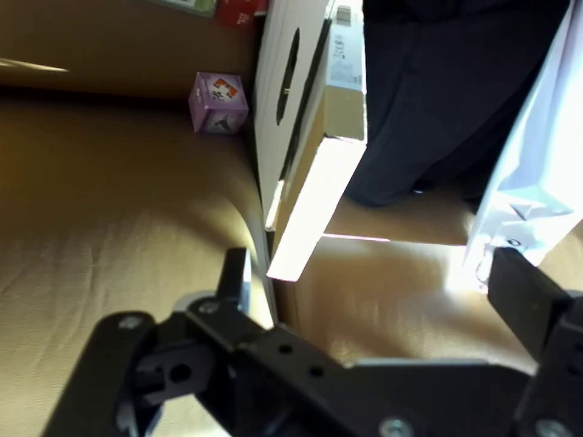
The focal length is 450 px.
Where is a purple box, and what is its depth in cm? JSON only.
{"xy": [217, 99], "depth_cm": 59.5}
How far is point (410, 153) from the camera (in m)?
0.50
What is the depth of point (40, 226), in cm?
45.6
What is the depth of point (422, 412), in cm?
7.7
